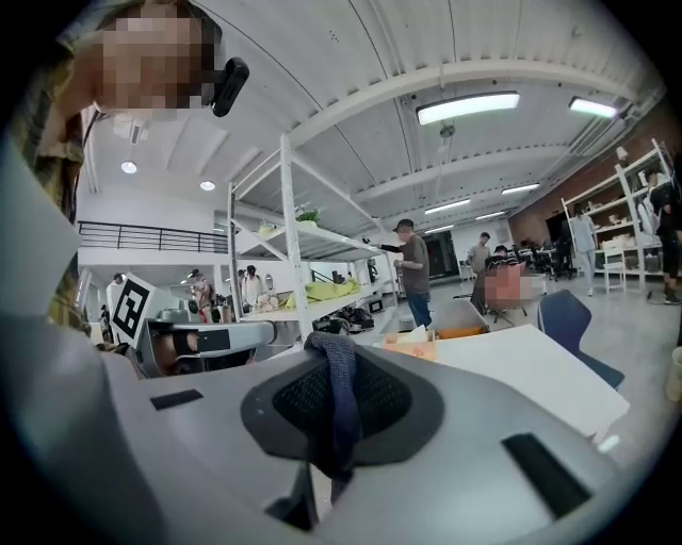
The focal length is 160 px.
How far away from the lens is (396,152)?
2168mm

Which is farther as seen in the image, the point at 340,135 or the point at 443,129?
the point at 340,135

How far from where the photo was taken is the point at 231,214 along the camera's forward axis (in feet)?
3.179

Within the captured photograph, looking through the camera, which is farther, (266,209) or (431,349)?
(266,209)

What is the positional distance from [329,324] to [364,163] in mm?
2458

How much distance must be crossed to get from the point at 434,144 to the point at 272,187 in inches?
99.33

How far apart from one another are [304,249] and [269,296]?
0.503m

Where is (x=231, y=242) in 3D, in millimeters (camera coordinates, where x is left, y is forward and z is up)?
(774, 948, 168)

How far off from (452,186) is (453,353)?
14.132 ft

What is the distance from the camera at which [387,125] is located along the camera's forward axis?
5.288 ft

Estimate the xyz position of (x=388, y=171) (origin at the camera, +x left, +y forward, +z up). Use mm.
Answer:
(-779, 2673, 1760)

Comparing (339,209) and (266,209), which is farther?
(339,209)

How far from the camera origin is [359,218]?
193.5 centimetres

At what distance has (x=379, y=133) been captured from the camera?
5.764ft

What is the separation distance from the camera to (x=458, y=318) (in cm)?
113.2

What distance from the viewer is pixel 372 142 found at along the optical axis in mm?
1908

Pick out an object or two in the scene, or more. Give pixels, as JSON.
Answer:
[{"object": "cloth", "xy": [339, 396]}]

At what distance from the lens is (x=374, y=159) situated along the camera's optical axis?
2.282 meters
